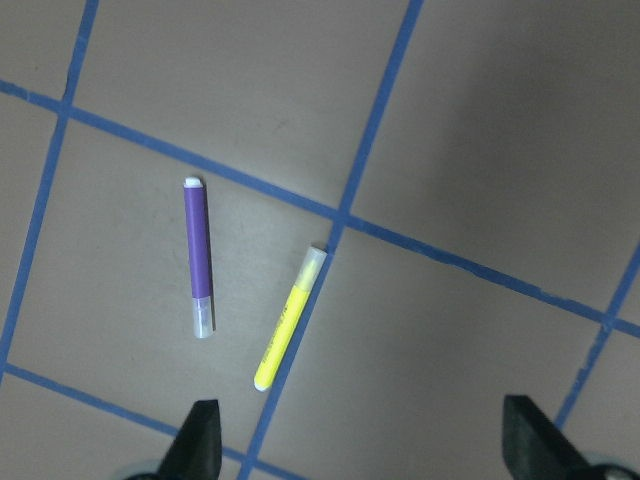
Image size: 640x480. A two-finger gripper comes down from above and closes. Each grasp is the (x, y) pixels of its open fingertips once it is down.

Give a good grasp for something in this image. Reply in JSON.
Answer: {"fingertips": [[269, 310], [309, 326]]}

